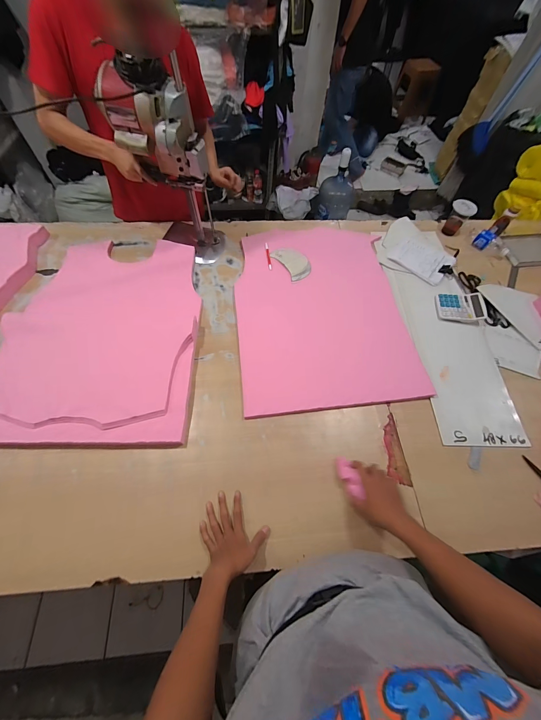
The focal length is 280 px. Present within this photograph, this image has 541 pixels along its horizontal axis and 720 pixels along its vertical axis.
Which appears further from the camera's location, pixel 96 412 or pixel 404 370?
pixel 404 370

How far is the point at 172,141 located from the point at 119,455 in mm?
813

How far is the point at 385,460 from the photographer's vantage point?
0.72 metres

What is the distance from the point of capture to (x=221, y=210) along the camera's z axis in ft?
6.94

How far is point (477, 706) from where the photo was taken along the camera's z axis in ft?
0.61

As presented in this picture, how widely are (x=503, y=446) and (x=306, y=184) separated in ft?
6.84

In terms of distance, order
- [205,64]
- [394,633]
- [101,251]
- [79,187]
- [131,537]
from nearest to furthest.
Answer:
[394,633], [131,537], [101,251], [205,64], [79,187]

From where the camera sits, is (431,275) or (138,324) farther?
(431,275)

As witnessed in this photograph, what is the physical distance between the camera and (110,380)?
772 mm

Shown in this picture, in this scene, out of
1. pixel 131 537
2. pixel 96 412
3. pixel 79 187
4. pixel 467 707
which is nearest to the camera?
pixel 467 707

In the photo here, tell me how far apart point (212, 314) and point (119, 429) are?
1.471ft

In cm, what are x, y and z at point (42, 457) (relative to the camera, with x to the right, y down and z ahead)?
(-56.8, 24.4, 68.9)

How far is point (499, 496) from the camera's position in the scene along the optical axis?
691 mm

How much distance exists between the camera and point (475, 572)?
39.9 centimetres

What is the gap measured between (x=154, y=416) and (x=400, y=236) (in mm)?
1184

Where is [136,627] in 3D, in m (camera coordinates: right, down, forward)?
(-0.535, 1.071, 1.104)

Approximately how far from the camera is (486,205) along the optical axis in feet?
6.89

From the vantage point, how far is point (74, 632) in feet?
3.58

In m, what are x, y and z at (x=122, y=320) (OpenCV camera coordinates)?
(-0.482, -0.129, 0.897)

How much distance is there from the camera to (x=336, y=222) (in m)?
1.19

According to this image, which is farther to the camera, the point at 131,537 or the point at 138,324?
the point at 138,324

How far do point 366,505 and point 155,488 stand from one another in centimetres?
50.3

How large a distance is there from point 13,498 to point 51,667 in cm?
94.1
